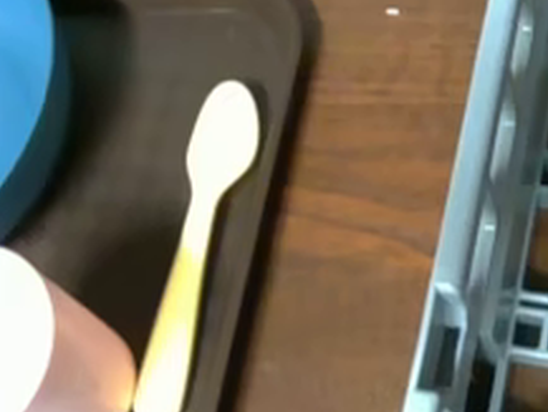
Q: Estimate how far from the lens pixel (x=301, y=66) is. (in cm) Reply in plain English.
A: In this image, the depth of pixel (x=301, y=66) is roughly 40.6 cm.
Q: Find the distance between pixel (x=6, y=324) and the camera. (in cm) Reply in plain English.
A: Relative to the camera, pixel (x=6, y=324) sits at a depth of 29.8 cm.
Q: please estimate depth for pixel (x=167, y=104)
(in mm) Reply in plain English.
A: Measured from the camera, pixel (x=167, y=104) is 421 mm away.
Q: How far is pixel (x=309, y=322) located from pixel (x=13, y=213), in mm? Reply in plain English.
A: The real-world distance between pixel (x=309, y=322) and pixel (x=13, y=213) is approximately 150 mm.
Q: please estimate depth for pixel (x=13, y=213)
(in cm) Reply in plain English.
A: Looking through the camera, pixel (x=13, y=213) is about 39.6 cm away.
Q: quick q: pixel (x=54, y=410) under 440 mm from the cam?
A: Yes
